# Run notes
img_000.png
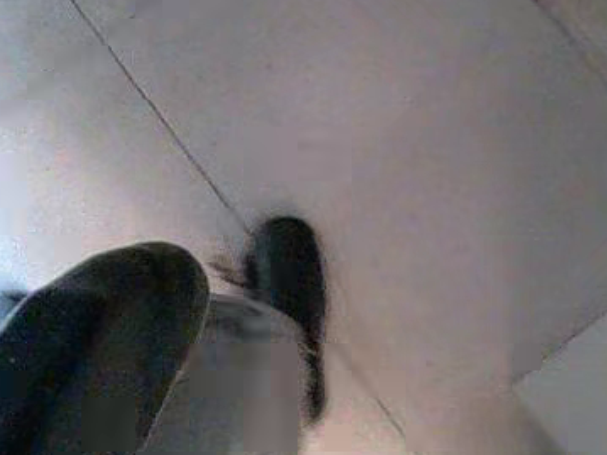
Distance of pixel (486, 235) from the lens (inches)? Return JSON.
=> {"estimate_in": 25.1}
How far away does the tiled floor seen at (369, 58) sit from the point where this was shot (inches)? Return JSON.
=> {"estimate_in": 25.0}
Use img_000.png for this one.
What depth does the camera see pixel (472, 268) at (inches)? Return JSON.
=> {"estimate_in": 25.2}
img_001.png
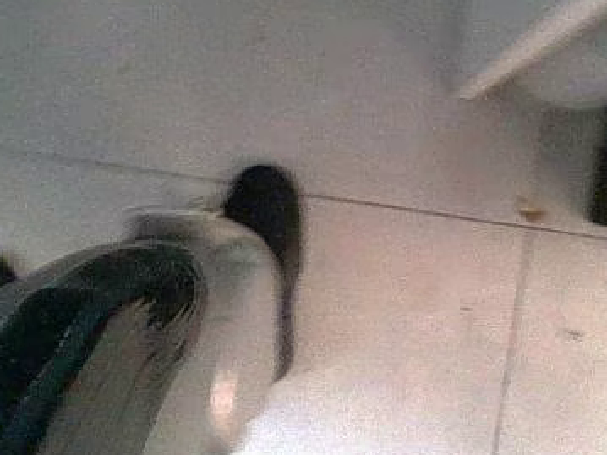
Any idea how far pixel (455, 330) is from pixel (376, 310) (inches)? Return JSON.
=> {"estimate_in": 3.0}
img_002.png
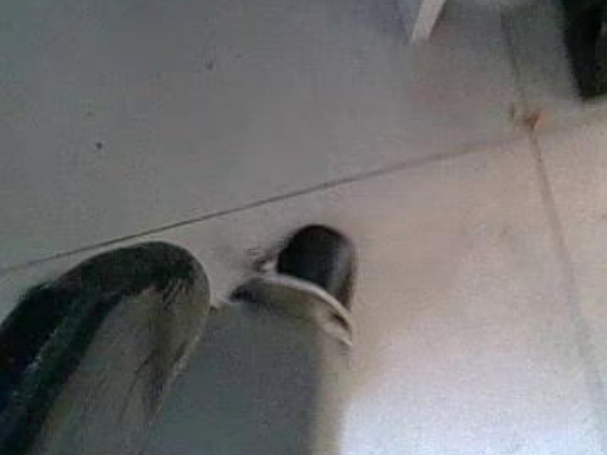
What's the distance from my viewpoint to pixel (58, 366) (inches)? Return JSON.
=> {"estimate_in": 2.7}
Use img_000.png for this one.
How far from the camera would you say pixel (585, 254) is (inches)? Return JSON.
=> {"estimate_in": 25.0}
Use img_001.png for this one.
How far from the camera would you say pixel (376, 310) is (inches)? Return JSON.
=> {"estimate_in": 25.4}
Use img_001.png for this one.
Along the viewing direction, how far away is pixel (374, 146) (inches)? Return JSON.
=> {"estimate_in": 24.7}
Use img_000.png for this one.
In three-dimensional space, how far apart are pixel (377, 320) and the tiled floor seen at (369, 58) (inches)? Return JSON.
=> {"estimate_in": 9.8}
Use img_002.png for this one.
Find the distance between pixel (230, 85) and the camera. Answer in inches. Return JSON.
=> {"estimate_in": 25.4}
